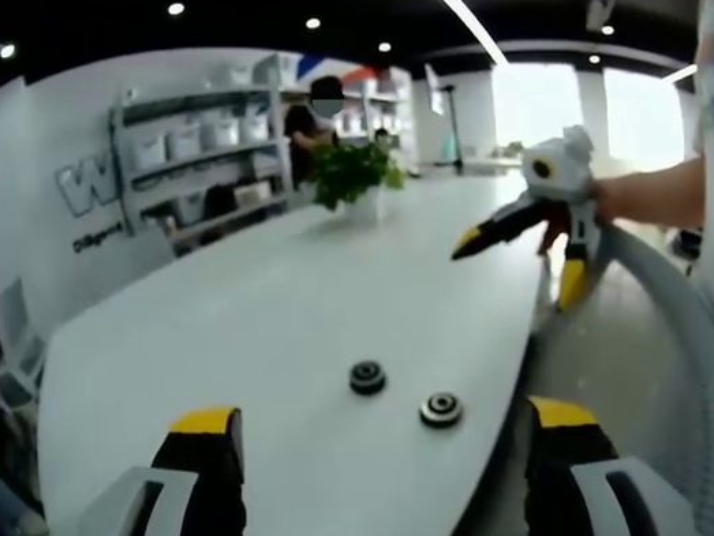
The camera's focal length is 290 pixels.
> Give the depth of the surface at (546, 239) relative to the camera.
About 29.8 centimetres
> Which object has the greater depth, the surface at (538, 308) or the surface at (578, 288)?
The surface at (538, 308)
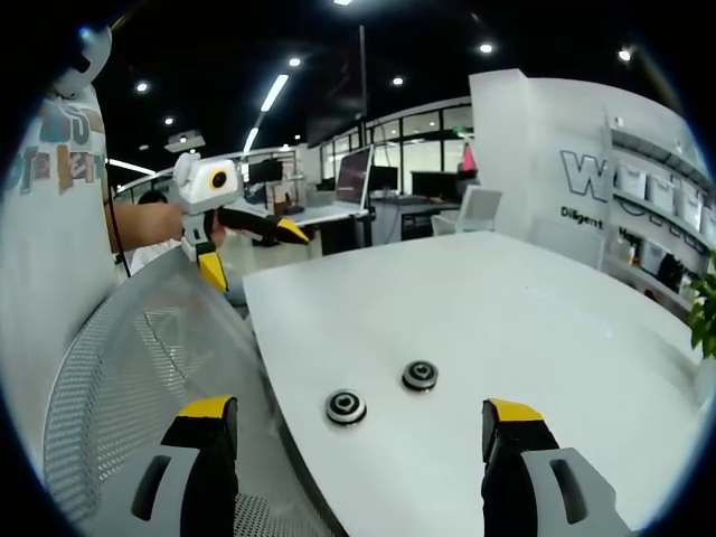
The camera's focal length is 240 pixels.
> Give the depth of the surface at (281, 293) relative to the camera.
About 49.5 centimetres
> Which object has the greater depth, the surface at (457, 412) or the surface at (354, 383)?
The surface at (354, 383)
